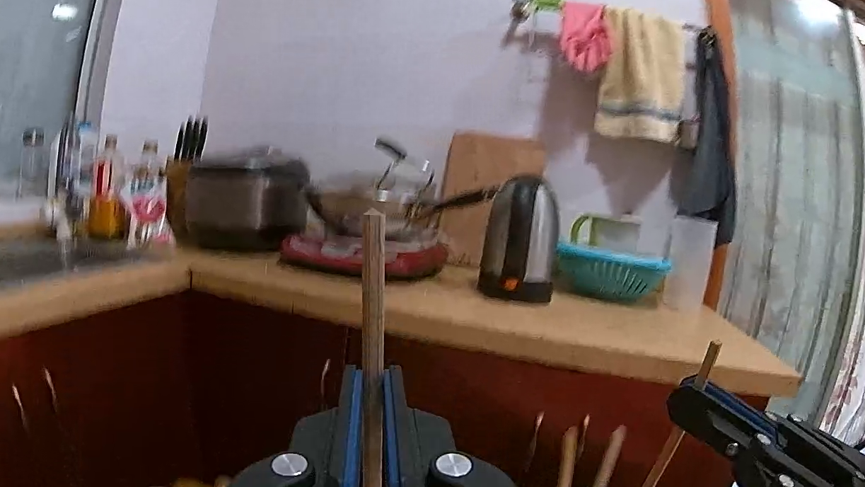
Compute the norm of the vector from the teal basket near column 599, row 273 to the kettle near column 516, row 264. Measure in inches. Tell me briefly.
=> I get 9.0 in.
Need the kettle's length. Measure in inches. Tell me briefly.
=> I'd put the kettle at 8.7 in.
